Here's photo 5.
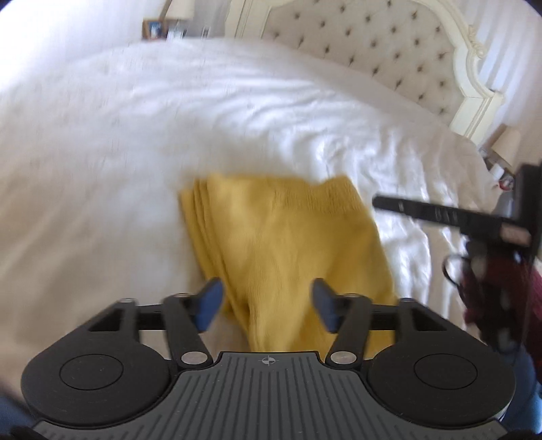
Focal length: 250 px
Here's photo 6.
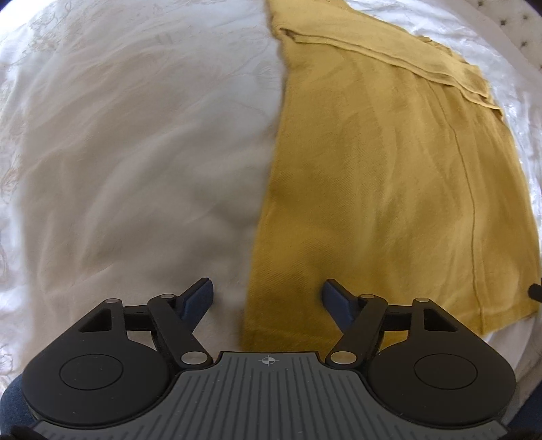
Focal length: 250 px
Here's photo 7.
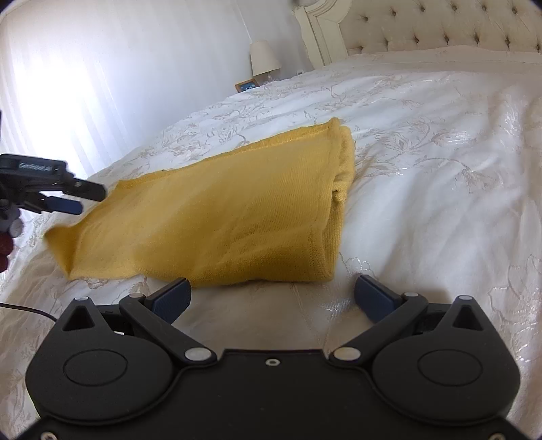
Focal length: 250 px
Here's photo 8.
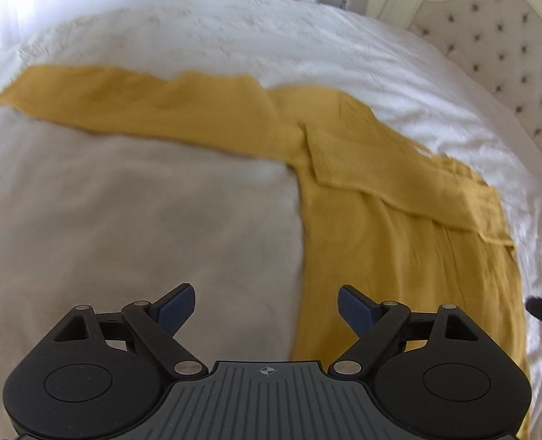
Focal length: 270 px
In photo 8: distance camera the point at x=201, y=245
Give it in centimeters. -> That's 19.7 cm.
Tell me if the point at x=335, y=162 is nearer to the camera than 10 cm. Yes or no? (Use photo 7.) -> no
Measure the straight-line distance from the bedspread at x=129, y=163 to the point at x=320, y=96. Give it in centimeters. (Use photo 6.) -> Somewhere around 16.4 cm.
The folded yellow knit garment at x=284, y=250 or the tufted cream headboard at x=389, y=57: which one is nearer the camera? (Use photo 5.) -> The folded yellow knit garment.
